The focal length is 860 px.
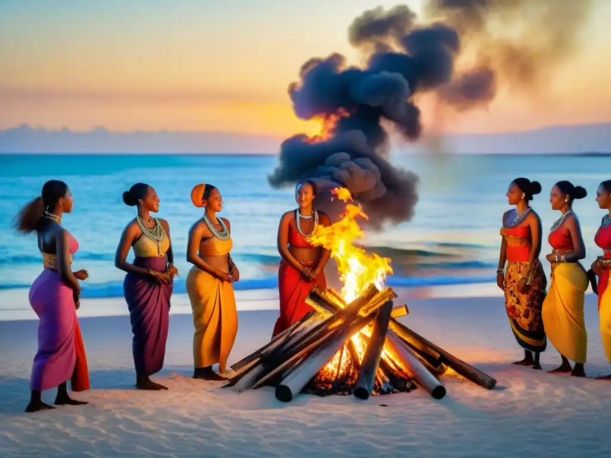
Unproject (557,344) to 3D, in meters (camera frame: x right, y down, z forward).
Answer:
(2.39, 1.10, 8.18)

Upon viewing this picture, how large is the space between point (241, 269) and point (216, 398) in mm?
17090

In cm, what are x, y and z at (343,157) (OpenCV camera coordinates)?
(67, -128, 1532)

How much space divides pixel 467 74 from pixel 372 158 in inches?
261

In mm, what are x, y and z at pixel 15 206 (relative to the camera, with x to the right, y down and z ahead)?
(-12944, -998, 38406)

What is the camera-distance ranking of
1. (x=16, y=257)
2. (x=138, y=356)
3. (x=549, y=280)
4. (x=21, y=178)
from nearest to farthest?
(x=138, y=356)
(x=549, y=280)
(x=16, y=257)
(x=21, y=178)

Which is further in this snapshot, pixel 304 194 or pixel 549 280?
pixel 549 280

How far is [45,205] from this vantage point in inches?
271

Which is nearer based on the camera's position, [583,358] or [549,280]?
[583,358]

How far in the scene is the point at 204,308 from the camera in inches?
320

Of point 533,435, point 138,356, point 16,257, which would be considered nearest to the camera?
point 533,435

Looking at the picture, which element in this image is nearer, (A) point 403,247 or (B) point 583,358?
(B) point 583,358

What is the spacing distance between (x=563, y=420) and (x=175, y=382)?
11.2ft

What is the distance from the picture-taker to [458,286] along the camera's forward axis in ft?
53.7

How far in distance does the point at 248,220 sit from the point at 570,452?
30.8 metres

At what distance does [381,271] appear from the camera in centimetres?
812

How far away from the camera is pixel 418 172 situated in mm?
41094

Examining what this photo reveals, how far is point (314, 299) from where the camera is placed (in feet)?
26.2

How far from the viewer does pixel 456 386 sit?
7.61 m

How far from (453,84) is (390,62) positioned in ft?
8.84

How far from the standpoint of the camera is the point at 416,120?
19172mm

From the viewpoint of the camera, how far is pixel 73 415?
22.0ft

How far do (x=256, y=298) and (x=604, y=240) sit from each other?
8.01 m
